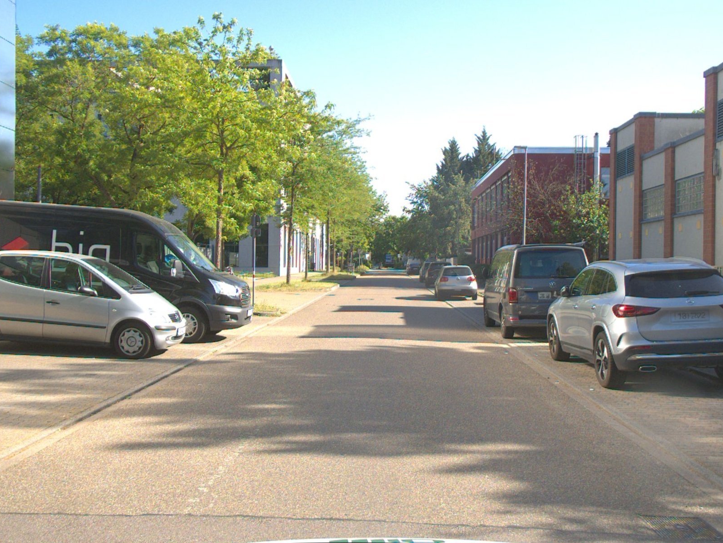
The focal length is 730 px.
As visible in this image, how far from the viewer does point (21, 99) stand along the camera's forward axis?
31237 mm

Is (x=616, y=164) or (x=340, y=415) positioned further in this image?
(x=616, y=164)

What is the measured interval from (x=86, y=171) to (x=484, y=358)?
902 inches

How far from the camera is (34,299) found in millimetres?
11645

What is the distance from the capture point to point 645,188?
2449 centimetres

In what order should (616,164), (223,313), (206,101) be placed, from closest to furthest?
(223,313) < (206,101) < (616,164)

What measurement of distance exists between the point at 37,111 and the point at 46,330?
22.9 meters

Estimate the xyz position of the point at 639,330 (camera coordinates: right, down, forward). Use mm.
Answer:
(3434, 689, 9079)

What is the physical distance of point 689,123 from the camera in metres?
24.5

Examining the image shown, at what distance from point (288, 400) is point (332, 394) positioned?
67 centimetres

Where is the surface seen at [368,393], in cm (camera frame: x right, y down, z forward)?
(9, 138, 867)

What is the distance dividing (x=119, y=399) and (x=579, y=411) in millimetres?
5148

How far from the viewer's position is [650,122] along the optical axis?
24.5 metres

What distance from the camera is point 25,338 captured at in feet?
38.7

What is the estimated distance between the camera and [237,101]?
21.2 metres

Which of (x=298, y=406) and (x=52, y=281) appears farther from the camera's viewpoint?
(x=52, y=281)

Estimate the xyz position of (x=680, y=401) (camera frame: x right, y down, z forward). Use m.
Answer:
(3.65, 1.41, 8.42)

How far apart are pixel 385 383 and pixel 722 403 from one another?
3911mm

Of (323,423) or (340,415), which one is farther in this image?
(340,415)

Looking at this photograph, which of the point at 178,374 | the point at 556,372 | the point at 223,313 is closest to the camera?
the point at 178,374

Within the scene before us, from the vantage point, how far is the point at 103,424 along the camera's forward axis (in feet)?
23.2

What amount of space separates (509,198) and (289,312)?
28129mm

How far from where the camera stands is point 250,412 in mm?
7488
